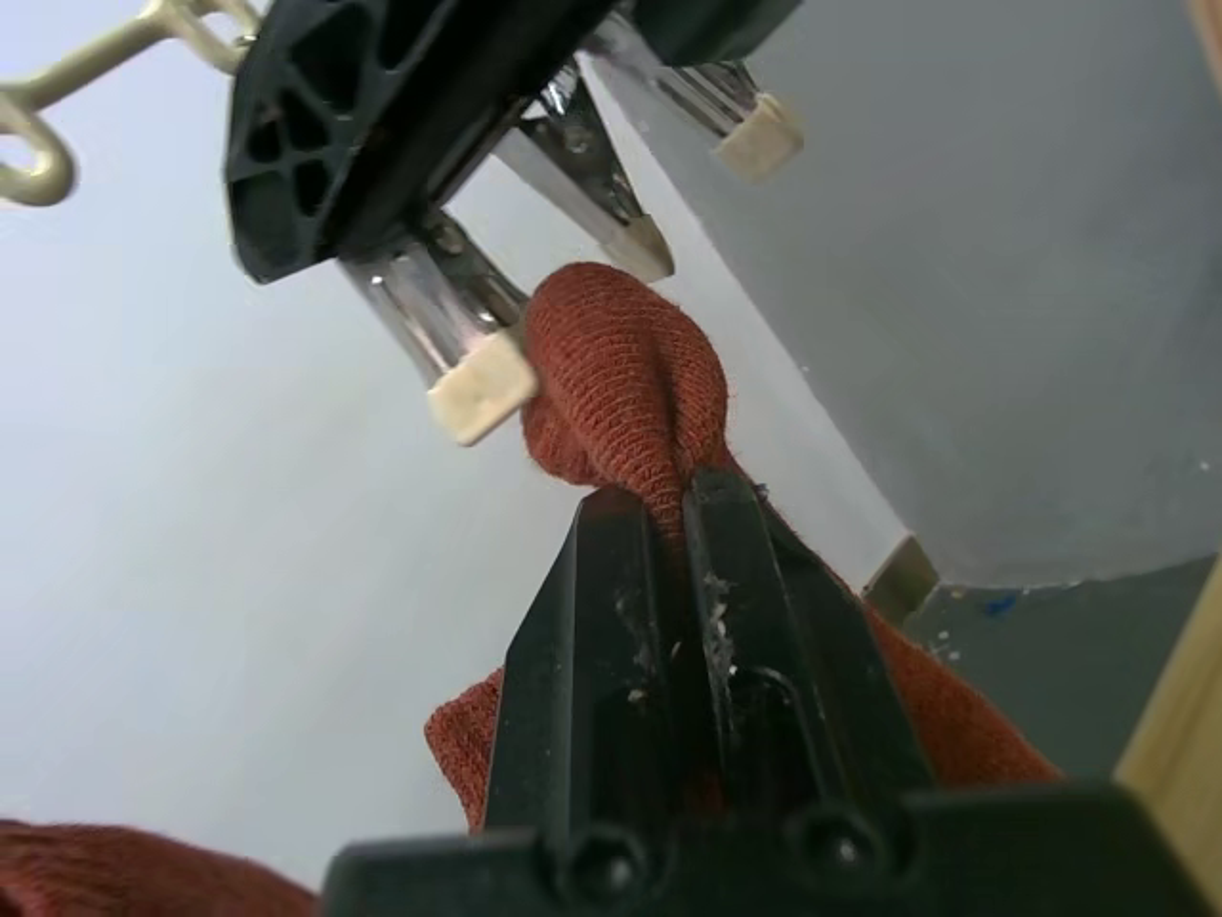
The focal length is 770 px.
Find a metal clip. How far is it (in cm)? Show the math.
Location: (430, 285)
Edge pixels: (407, 237), (513, 410)
Span in pixels = sqrt((513 - 407)^2 + (410 - 237)^2) = 203 px
True span: about 3.0 cm
Distance from the camera = focal length * true span / span in pixels = 770 * 3.0 / 203 = 11.4 cm
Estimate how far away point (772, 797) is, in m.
0.061
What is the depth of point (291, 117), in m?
0.091
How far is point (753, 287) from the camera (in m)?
0.934
